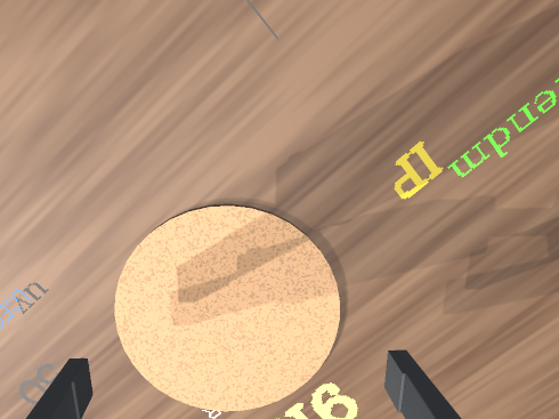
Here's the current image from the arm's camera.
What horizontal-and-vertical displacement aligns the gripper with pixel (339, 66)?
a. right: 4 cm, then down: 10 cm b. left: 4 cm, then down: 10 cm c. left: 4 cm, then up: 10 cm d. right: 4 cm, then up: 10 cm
d
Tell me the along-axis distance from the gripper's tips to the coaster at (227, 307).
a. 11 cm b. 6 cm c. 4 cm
c
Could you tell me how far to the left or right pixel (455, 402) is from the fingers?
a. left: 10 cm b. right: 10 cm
b
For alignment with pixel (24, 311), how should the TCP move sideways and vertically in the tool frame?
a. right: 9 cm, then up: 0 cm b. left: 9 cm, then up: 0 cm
b
